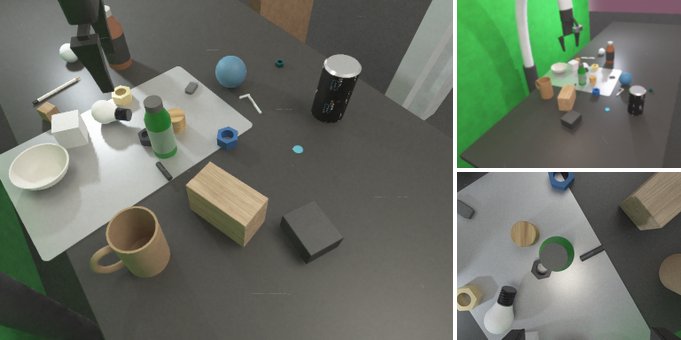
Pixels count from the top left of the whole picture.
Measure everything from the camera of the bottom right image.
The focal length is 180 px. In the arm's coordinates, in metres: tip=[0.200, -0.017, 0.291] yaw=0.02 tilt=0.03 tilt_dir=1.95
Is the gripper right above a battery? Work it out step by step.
Battery: at (592, 253)
Going straight down, the gripper lands at: (576, 272)
Error right in the image ~ 0.027 m
Error up in the image ~ 0.034 m
Image right, in the arm's axes = (cos(yaw), sin(yaw)) = (cos(0.02), sin(0.02)) = (1.000, 0.020)
Image up, in the arm's axes = (-sin(yaw), cos(yaw)) = (-0.020, 1.000)
Move = error right * image right + error up * image up = 0.027 * (1.000, 0.020) + 0.034 * (-0.020, 1.000) = (0.026, 0.035) m
New position = tip + move = (0.200, -0.017) + (0.026, 0.035) = (0.226, 0.018) m
Length of the move = sqrt(0.026**2 + 0.035**2) = 0.044 m
Lined up (within 0.02 m)? 0.044 >= 0.02, so no
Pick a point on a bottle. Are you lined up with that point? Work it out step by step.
Bottle: at (556, 253)
Going straight down, the gripper lands at: (576, 272)
Error right in the image ~ -0.025 m
Error up in the image ~ 0.044 m
Image right, in the arm's axes = (cos(yaw), sin(yaw)) = (cos(0.02), sin(0.02)) = (1.000, 0.020)
Image up, in the arm's axes = (-sin(yaw), cos(yaw)) = (-0.020, 1.000)
Move = error right * image right + error up * image up = -0.025 * (1.000, 0.020) + 0.044 * (-0.020, 1.000) = (-0.026, 0.043) m
New position = tip + move = (0.200, -0.017) + (-0.026, 0.043) = (0.174, 0.026) m
Length of the move = sqrt((-0.026)**2 + 0.043**2) = 0.050 m
Lined up (within 0.02 m)? 0.050 >= 0.02, so no
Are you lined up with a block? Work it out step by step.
Block: at (654, 201)
Going straight down, the gripper lands at: (576, 272)
Error right in the image ~ 0.100 m
Error up in the image ~ 0.107 m
Image right, in the arm's axes = (cos(yaw), sin(yaw)) = (cos(0.02), sin(0.02)) = (1.000, 0.020)
Image up, in the arm's axes = (-sin(yaw), cos(yaw)) = (-0.020, 1.000)
Move = error right * image right + error up * image up = 0.100 * (1.000, 0.020) + 0.107 * (-0.020, 1.000) = (0.098, 0.109) m
New position = tip + move = (0.200, -0.017) + (0.098, 0.109) = (0.298, 0.092) m
Length of the move = sqrt(0.098**2 + 0.109**2) = 0.147 m
Lined up (within 0.02 m)? 0.147 >= 0.02, so no
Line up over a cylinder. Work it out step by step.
Cylinder: at (525, 234)
Going straight down, the gripper lands at: (576, 272)
Error right in the image ~ -0.081 m
Error up in the image ~ 0.068 m
Image right, in the arm's axes = (cos(yaw), sin(yaw)) = (cos(0.02), sin(0.02)) = (1.000, 0.020)
Image up, in the arm's axes = (-sin(yaw), cos(yaw)) = (-0.020, 1.000)
Move = error right * image right + error up * image up = -0.081 * (1.000, 0.020) + 0.068 * (-0.020, 1.000) = (-0.082, 0.066) m
New position = tip + move = (0.200, -0.017) + (-0.082, 0.066) = (0.118, 0.049) m
Length of the move = sqrt((-0.082)**2 + 0.066**2) = 0.105 m
Already lined up (within 0.02 m)? 0.105 >= 0.02, so no
